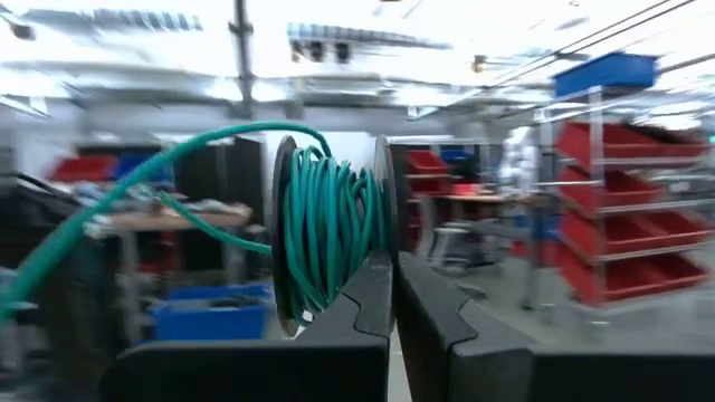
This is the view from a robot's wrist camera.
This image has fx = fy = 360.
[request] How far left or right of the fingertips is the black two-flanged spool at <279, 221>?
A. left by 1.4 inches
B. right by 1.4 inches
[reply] A
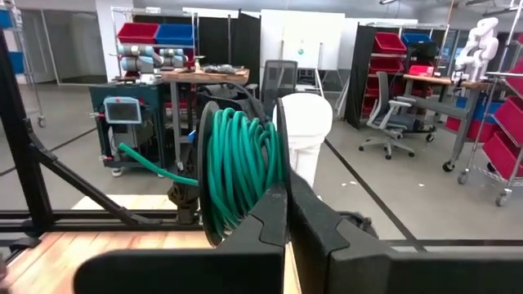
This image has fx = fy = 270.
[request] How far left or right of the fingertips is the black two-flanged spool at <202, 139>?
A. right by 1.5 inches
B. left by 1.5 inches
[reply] B
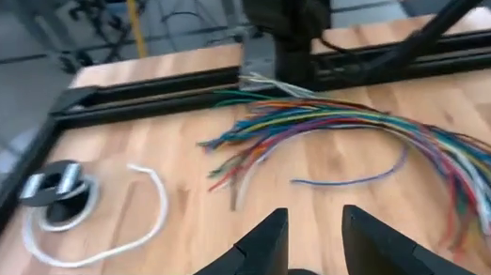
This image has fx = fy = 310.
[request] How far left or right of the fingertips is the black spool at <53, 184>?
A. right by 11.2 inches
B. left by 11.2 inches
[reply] B
